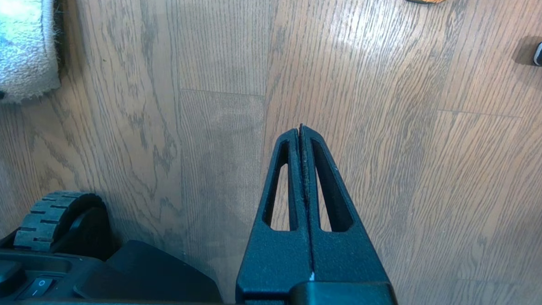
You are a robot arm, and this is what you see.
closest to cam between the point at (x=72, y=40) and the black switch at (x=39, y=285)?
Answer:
Depth-wise, of the point at (x=72, y=40) and the black switch at (x=39, y=285), the nearer is the black switch at (x=39, y=285).
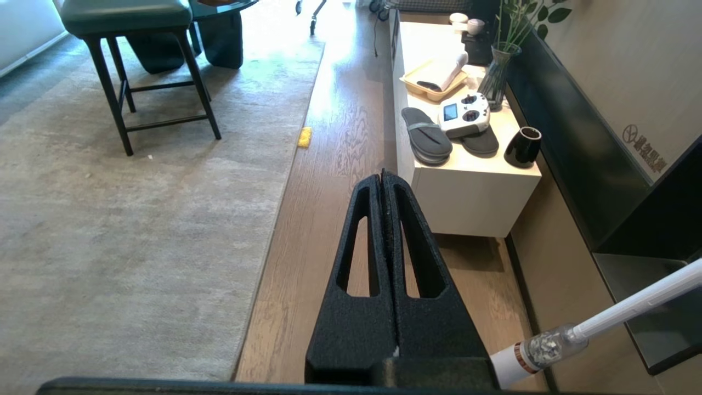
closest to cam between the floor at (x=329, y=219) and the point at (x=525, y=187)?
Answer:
Depth-wise, of the floor at (x=329, y=219) and the point at (x=525, y=187), the nearer is the point at (x=525, y=187).
